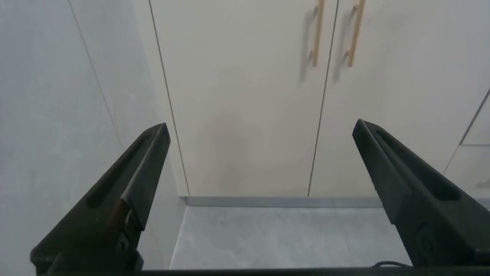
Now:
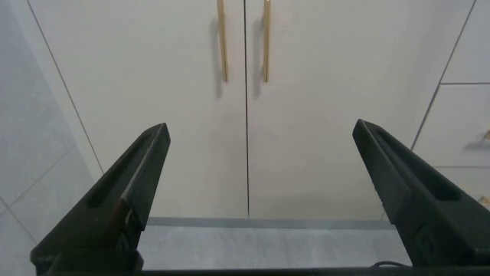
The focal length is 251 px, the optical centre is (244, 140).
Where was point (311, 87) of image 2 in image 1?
[385, 71]
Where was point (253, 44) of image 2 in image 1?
[341, 32]
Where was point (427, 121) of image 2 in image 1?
[484, 102]
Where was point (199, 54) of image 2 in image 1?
[292, 40]
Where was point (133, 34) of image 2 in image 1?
[236, 23]
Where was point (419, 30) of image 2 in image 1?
[489, 18]
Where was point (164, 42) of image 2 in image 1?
[263, 30]
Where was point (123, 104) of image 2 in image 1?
[213, 87]
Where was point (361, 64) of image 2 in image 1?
[432, 50]
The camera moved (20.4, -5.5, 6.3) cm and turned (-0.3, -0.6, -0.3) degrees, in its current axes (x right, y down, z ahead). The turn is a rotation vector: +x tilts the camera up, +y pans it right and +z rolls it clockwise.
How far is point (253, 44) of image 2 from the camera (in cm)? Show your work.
Match in image 1: (341, 32)
Lens distortion: small
With the camera's turn undone = (341, 32) rotated by (0.3, 0.6, 0.3) degrees = (345, 31)
Parallax in x = 345 - 253 = 92 px
Pixels from centre = 345 - 244 = 101 px
Depth = (focal length × move right - pixels from centre × move ahead) / parallax = (251 × 20.4 - 101 × 6.3) / 92 = (5120.4 - 636.3) / 92 = 4484.1 / 92 = 48.7 cm
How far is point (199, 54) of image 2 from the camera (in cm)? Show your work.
Match in image 1: (292, 40)
Lens distortion: small
With the camera's turn undone = (292, 40) rotated by (0.3, 0.6, 0.3) degrees = (295, 39)
Parallax in x = 295 - 199 = 96 px
Pixels from centre = 295 - 244 = 51 px
Depth = (focal length × move right - pixels from centre × move ahead) / parallax = (251 × 20.4 - 51 × 6.3) / 96 = (5120.4 - 321.3) / 96 = 4799.1 / 96 = 50.0 cm
